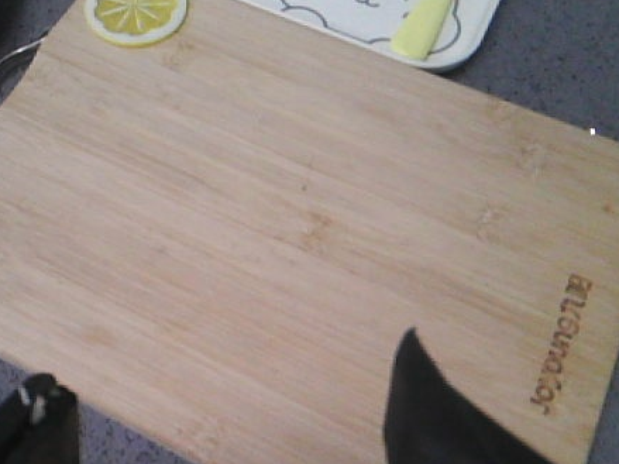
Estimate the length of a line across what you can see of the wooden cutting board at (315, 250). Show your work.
Physical size ≈ 31.9 cm
Edges: (16, 89), (599, 404)
Size in the image = sqrt((599 - 16)^2 + (404 - 89)^2) = 663 px
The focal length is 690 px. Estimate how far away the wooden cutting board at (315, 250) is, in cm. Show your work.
Distance from the camera = focal length * physical size / size in the image = 690 * 31.9 / 663 = 33.2 cm
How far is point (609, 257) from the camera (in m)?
0.33
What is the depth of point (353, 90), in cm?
37.4
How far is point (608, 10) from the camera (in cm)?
42.1
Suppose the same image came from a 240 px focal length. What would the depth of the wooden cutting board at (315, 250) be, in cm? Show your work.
Distance from the camera = focal length * physical size / size in the image = 240 * 31.9 / 663 = 11.5 cm
